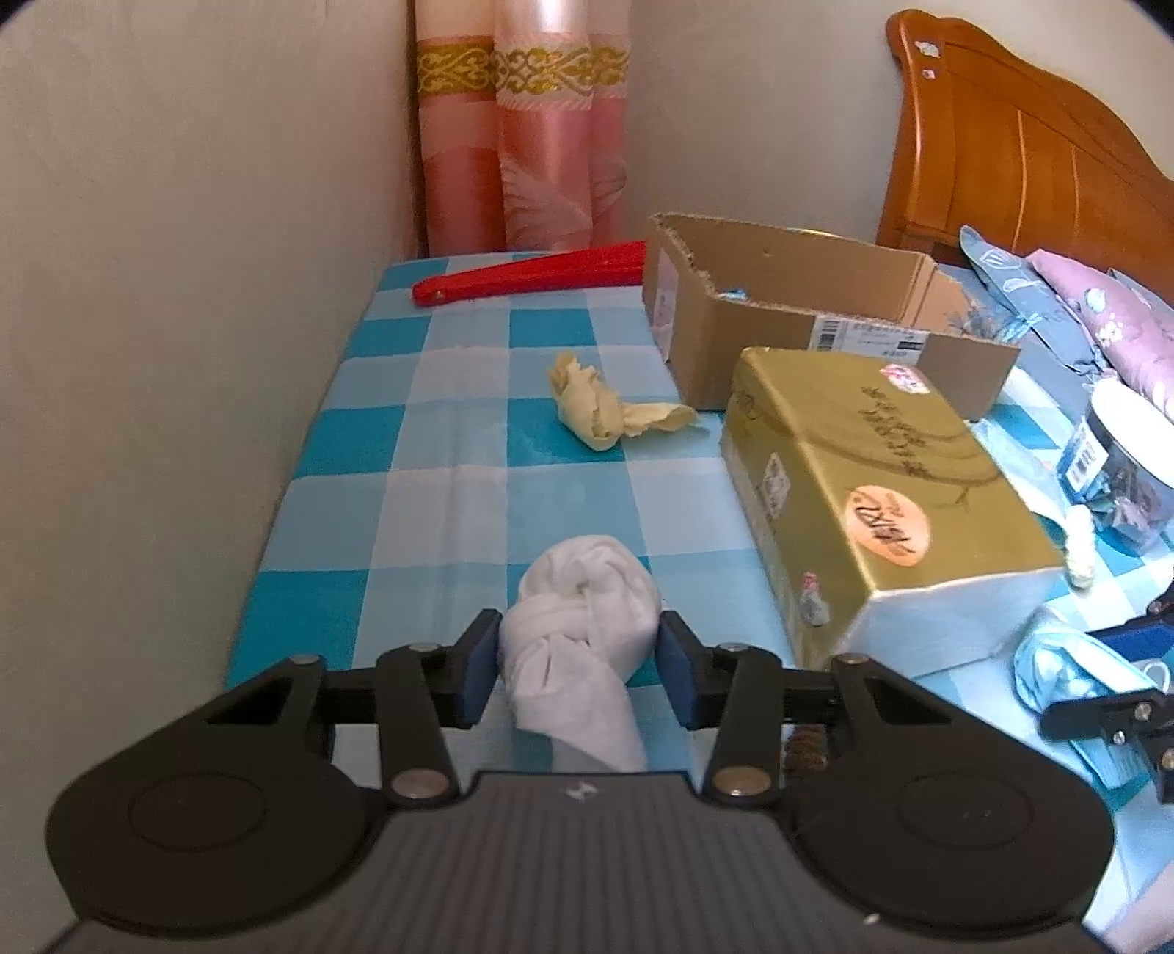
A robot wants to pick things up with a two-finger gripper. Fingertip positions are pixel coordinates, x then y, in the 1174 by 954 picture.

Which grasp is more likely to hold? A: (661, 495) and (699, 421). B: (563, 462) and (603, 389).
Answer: B

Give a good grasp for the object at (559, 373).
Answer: [[591, 477], [619, 385]]

